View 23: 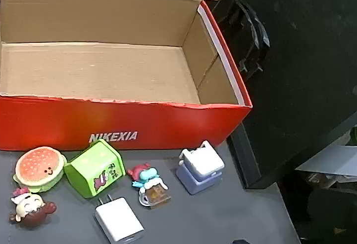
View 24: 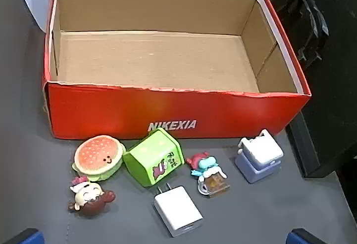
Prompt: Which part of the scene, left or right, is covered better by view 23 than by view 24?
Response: right

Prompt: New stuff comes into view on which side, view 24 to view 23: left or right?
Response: right

